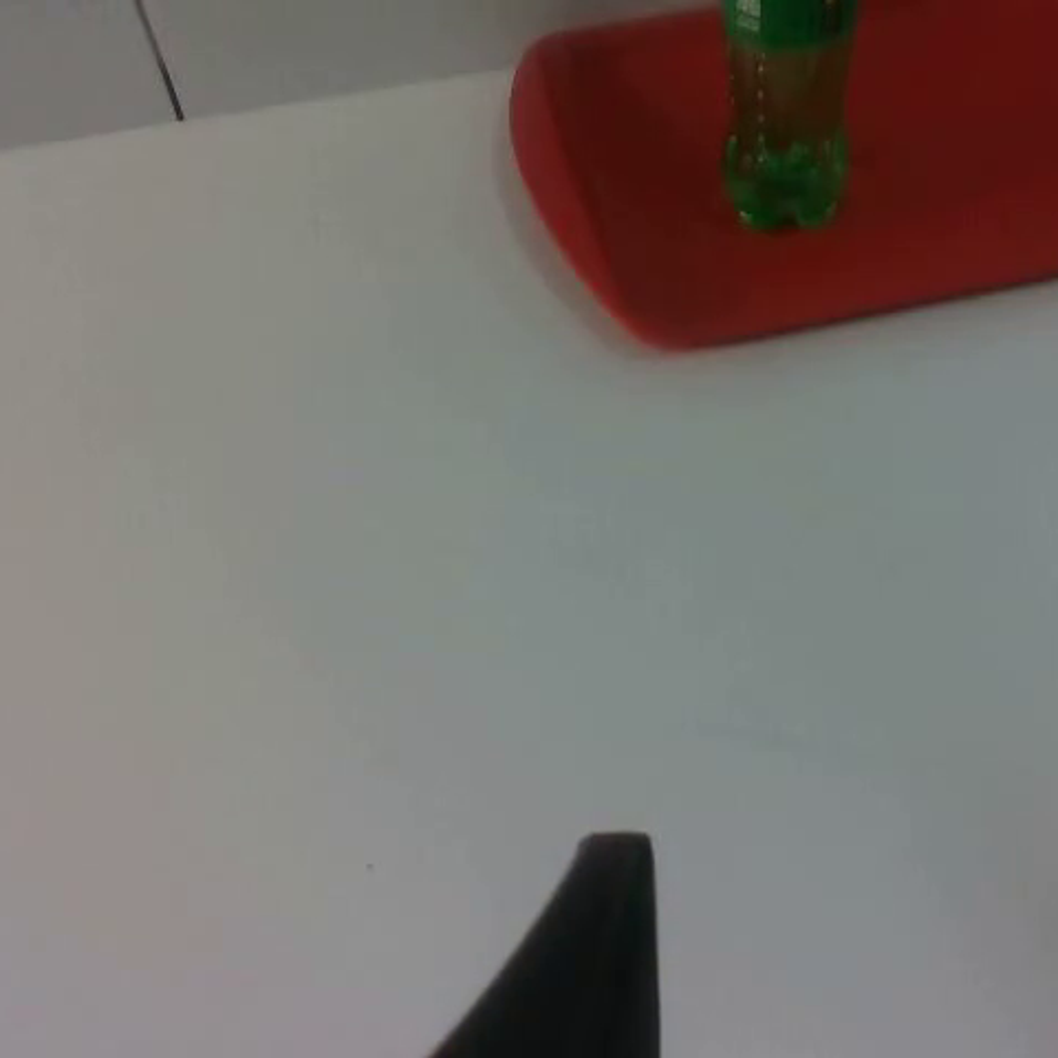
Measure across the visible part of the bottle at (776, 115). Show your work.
Physical size ≈ 4.9 cm
Edges: (732, 115), (843, 115)
Size in pixels = 843 - 732 = 111 px
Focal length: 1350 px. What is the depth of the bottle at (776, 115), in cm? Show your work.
Distance from the camera = focal length * physical size / size in pixels = 1350 * 4.9 / 111 = 59.6 cm
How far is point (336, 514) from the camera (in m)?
0.530
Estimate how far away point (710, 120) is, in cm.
69.4
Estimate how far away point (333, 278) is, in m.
0.624
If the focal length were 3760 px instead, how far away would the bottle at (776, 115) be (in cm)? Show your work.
Distance from the camera = focal length * physical size / size in pixels = 3760 * 4.9 / 111 = 166.0 cm
